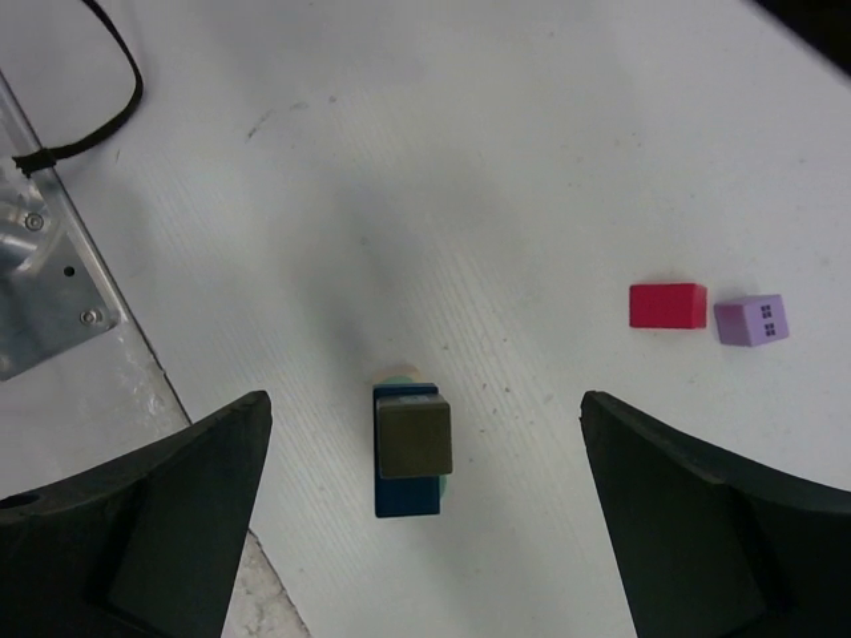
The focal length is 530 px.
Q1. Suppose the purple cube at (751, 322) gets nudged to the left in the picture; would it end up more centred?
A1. yes

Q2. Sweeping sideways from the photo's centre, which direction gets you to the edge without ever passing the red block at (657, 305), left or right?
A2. left

